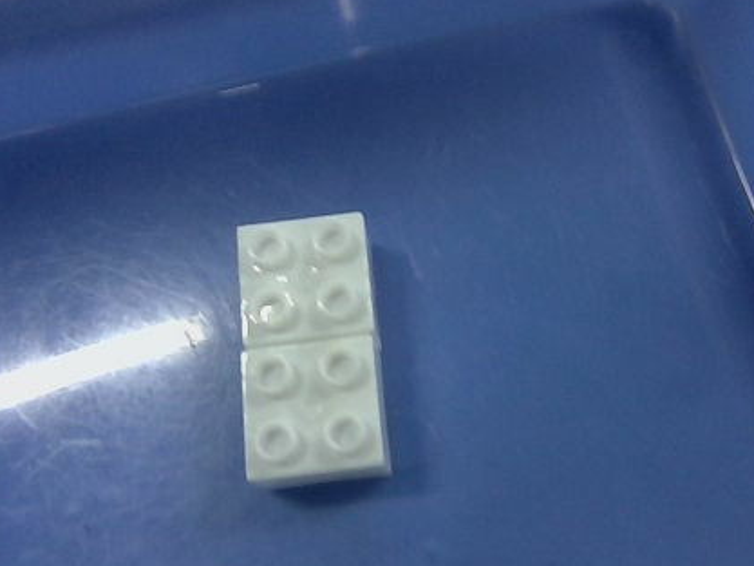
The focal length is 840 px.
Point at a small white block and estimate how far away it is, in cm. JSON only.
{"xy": [313, 407], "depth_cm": 19.7}
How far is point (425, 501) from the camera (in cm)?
20.9
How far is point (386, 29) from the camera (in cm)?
24.3
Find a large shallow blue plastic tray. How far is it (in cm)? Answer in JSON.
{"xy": [695, 396], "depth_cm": 21.5}
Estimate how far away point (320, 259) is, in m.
0.21
